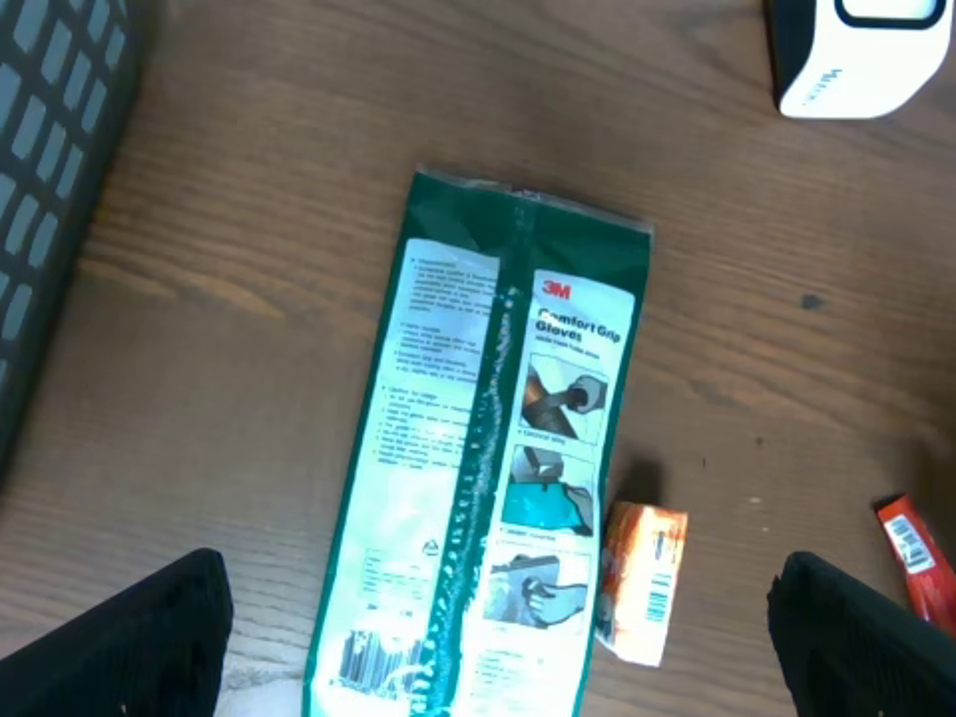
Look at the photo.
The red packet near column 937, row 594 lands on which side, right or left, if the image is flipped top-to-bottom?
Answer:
right
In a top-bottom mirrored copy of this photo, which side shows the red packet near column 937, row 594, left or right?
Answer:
right
